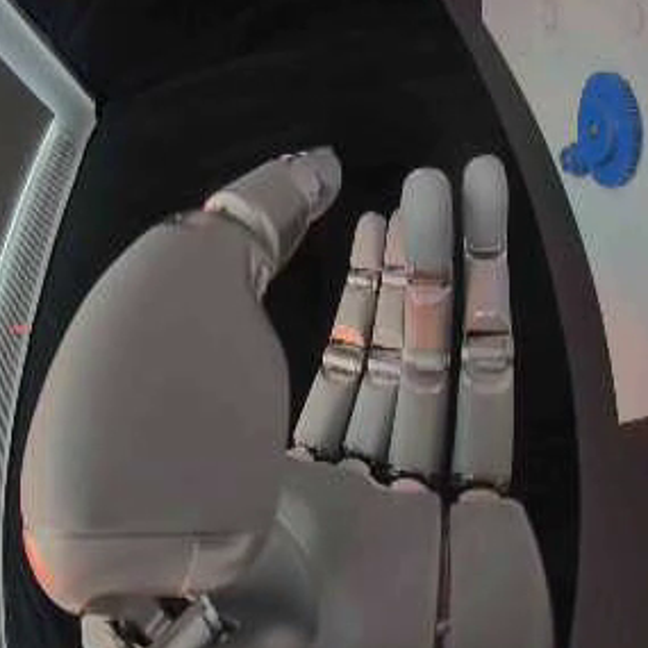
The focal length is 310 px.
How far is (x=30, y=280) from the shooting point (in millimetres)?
998

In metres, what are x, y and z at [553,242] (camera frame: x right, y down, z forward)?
(0.252, -0.062, 0.283)

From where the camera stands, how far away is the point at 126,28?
0.910 meters

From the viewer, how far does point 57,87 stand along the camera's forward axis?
1007 mm

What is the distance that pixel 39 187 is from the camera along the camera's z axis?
39.34 inches

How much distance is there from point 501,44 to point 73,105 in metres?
1.873

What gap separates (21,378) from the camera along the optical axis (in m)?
0.971

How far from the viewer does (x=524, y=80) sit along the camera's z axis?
0.826ft

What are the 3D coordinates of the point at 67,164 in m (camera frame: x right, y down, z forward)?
(-1.292, -0.629, 1.116)

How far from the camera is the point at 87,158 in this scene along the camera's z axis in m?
1.130

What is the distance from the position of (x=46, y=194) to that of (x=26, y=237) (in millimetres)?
205

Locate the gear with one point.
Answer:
(610, 128)

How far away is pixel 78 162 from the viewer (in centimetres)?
117.4
